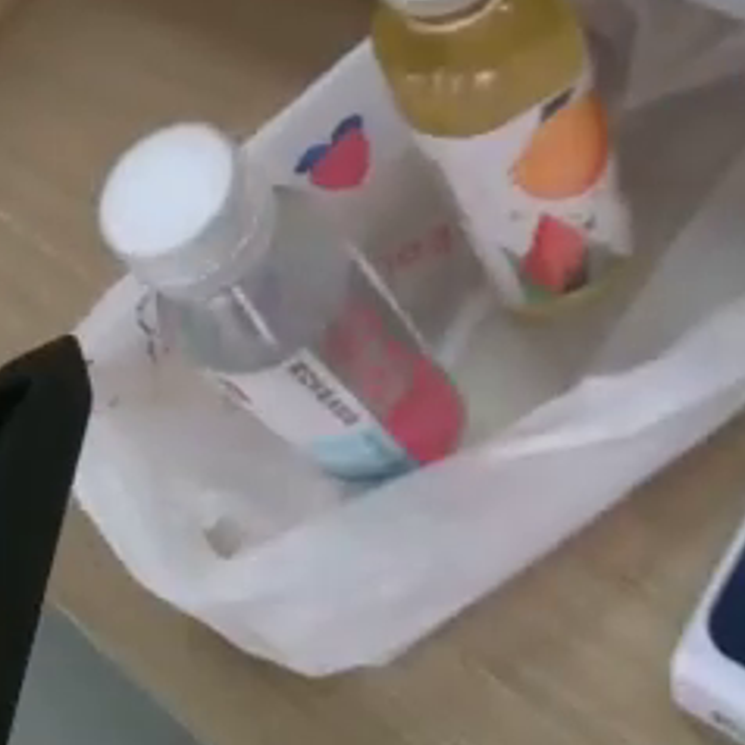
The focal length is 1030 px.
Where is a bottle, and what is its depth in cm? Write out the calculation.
Location: (277, 302)
Opposite edges: (210, 373), (348, 246)
Apparent span = sqrt((348 - 210)^2 + (373 - 246)^2) = 188 px
Actual span ≈ 5.0 cm
Depth = focal length * actual span / apparent span = 1030 * 5.0 / 188 = 27.4 cm
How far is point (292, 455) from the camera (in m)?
0.397
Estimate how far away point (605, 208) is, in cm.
36.7
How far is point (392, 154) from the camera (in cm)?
39.0
